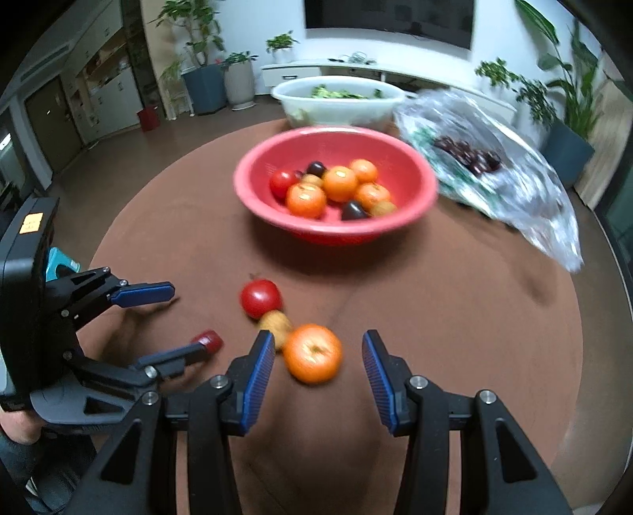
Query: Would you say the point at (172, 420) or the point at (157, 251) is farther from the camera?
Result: the point at (157, 251)
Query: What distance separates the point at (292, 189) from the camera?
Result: 0.231 m
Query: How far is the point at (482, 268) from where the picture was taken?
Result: 0.208 m
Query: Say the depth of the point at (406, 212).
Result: 0.169 m
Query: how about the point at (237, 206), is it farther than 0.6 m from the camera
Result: no
